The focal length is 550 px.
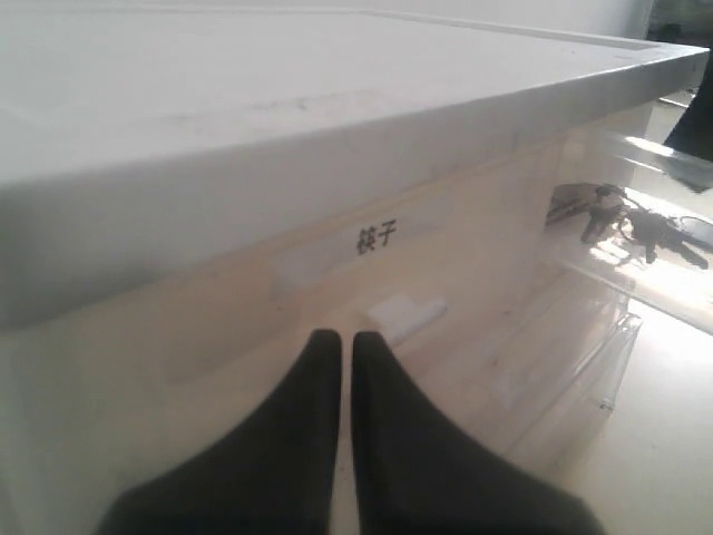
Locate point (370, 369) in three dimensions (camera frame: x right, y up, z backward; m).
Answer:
(0.003, -0.022, -0.093)

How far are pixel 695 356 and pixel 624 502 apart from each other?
17.7 cm

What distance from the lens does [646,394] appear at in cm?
39.0

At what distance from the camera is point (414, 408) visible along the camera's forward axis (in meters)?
0.081

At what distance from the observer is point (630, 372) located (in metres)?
0.411

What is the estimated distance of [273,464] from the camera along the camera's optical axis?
0.213ft

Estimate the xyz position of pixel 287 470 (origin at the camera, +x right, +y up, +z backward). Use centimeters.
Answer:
(-0.8, -2.6, -6.3)

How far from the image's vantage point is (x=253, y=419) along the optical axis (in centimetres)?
7.8

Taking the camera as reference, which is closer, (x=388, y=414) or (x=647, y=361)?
(x=388, y=414)

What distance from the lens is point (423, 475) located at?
6.0 centimetres

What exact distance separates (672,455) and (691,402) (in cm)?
6.0

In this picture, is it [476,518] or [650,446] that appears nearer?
[476,518]

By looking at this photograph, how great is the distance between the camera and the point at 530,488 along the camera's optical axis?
5.6 centimetres

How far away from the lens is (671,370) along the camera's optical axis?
414 millimetres

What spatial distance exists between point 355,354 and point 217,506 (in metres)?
0.051

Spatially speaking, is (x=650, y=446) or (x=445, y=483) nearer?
(x=445, y=483)

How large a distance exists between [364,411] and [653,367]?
0.409 m
